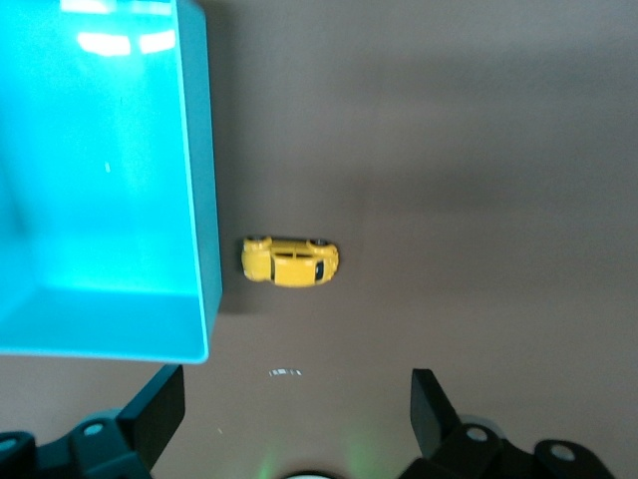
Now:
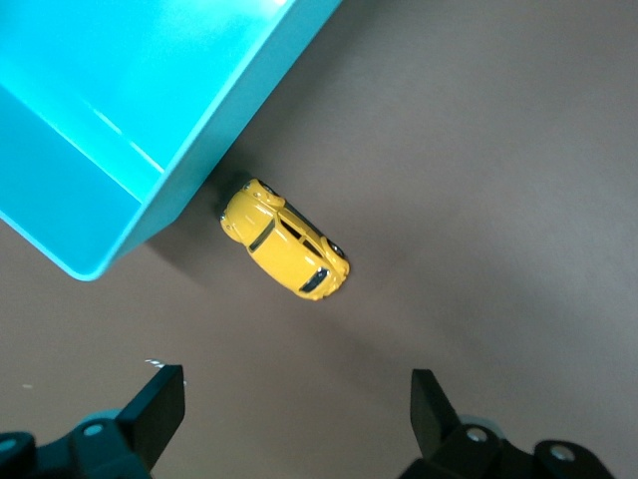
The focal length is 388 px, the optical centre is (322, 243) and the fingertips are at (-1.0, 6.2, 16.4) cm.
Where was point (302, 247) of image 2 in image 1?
[298, 259]
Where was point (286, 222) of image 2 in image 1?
[279, 251]
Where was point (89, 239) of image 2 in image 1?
[188, 337]
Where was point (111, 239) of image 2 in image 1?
[198, 327]
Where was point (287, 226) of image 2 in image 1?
[281, 253]
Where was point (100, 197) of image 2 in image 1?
[174, 310]
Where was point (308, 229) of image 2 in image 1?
[295, 243]
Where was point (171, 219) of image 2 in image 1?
[220, 291]
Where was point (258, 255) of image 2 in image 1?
[279, 280]
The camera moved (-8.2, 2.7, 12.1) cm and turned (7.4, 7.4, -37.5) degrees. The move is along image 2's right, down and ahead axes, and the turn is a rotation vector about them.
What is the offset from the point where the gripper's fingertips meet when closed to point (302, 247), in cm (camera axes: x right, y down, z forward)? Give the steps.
Same point in image 1: (298, 259)
Lens distortion: small
Corrected for the turn = (298, 259) rotated by (-7.4, -7.4, 37.5) degrees = (229, 272)
Disparity in x = 229 - 302 = -73 px
Pixels from centre = 229 - 322 = -93 px
Depth = (focal length * move right - pixels from centre * move ahead) / disparity = (388 * (-8.2) - (-93) * 12.1) / (-73) = (-3181.6 - (-1125.3)) / (-73) = -2056.3 / (-73) = 28.2 cm
Right of the camera = (x - centre x) * depth / focal length = (302 - 322) * 28.2 / 388 = -1.5 cm
Down from the camera = (y - centre y) * depth / focal length = (247 - 243) * 28.2 / 388 = 0.3 cm
Offset = (right, down, depth) - fingertips = (-1.5, 0.3, 28.2) - (-1.0, 6.2, 16.4) = (-0.5, -5.9, 11.8) cm
Between the fingers? no
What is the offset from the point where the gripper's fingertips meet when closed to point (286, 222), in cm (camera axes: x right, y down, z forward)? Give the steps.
Same point in image 1: (279, 251)
Lens distortion: small
Corrected for the turn = (279, 251) rotated by (-7.4, -7.4, 37.5) degrees = (218, 254)
Disparity in x = 218 - 286 = -68 px
Pixels from centre = 218 - 322 = -104 px
Depth = (focal length * move right - pixels from centre * move ahead) / disparity = (388 * (-8.2) - (-104) * 12.1) / (-68) = (-3181.6 - (-1258.4)) / (-68) = -1923.2 / (-68) = 28.3 cm
Right of the camera = (x - centre x) * depth / focal length = (286 - 322) * 28.3 / 388 = -2.6 cm
Down from the camera = (y - centre y) * depth / focal length = (222 - 243) * 28.3 / 388 = -1.5 cm
Offset = (right, down, depth) - fingertips = (-2.6, -1.5, 28.3) - (-1.0, 6.2, 16.4) = (-1.6, -7.7, 11.9) cm
Between the fingers? no
